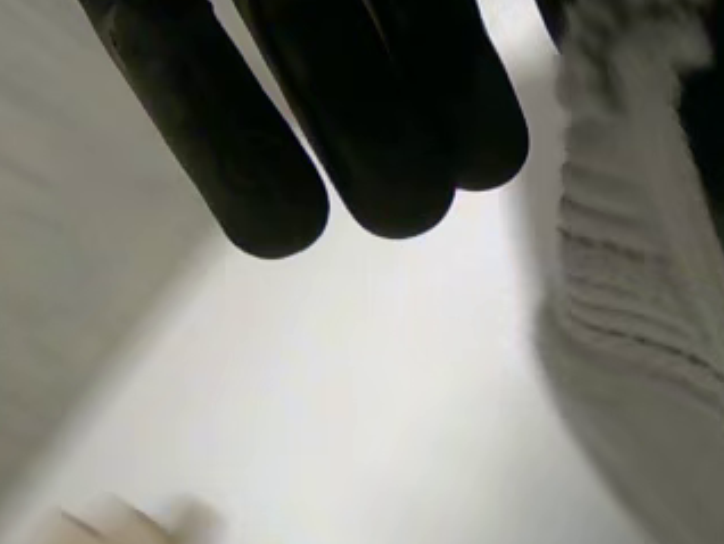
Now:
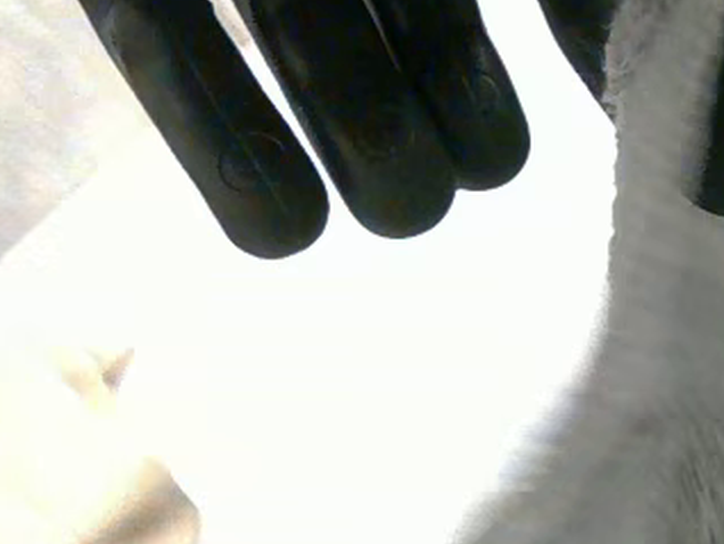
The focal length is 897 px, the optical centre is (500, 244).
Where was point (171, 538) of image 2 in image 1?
out of view
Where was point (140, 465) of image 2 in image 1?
out of view
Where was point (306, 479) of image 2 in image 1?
out of view
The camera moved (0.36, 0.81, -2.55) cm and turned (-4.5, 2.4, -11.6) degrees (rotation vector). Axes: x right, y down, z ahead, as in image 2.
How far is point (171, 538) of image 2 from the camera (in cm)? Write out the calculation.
In image 1: out of view, so can't triangulate
Depth by eye ≈ 28.7 cm
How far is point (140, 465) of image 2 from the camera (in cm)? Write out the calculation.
In image 1: out of view, so can't triangulate
Depth by eye ≈ 29.5 cm
